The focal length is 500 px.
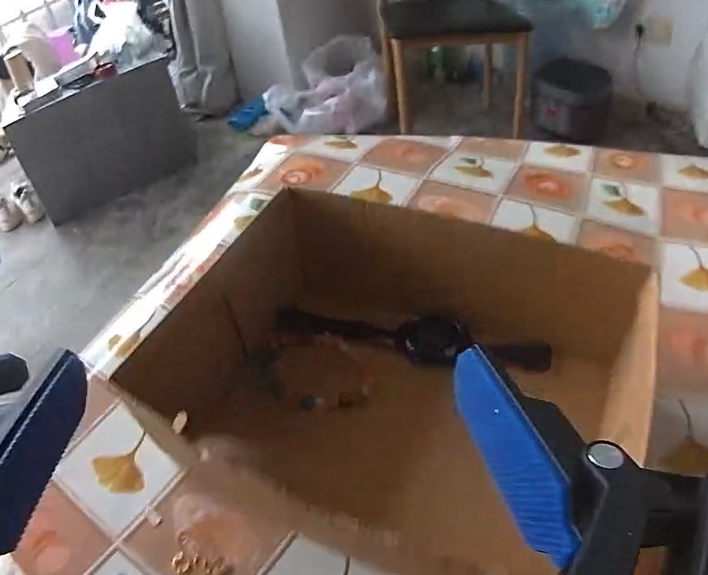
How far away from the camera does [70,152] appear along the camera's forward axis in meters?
1.23

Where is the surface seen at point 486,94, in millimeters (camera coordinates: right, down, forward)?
(468, -635, 1548)

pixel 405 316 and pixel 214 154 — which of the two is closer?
pixel 405 316

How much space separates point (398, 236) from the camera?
36.2cm

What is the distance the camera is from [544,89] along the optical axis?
4.380 feet

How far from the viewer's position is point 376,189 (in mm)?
552

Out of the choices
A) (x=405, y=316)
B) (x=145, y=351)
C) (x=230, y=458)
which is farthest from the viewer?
(x=405, y=316)

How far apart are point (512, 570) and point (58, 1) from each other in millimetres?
2716

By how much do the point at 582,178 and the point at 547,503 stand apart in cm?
53.2

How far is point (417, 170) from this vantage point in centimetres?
57.5

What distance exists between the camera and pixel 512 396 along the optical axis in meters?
0.10

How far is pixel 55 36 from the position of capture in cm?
128.4

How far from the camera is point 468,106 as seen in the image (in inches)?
62.35

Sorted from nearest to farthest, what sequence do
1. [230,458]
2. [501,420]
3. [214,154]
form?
[501,420] → [230,458] → [214,154]

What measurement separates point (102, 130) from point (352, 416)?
1.28m

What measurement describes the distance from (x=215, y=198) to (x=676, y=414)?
1296 millimetres

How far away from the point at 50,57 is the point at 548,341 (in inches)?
66.41

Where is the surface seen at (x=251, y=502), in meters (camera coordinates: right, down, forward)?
(-0.062, 0.143, 0.298)

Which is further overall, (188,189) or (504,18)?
(188,189)

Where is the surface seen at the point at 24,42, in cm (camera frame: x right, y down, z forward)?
(-111.0, -82.0, 125.3)

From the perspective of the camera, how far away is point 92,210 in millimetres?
1391

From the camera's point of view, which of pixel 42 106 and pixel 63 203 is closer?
pixel 42 106

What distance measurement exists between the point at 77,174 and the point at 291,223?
4.005 ft
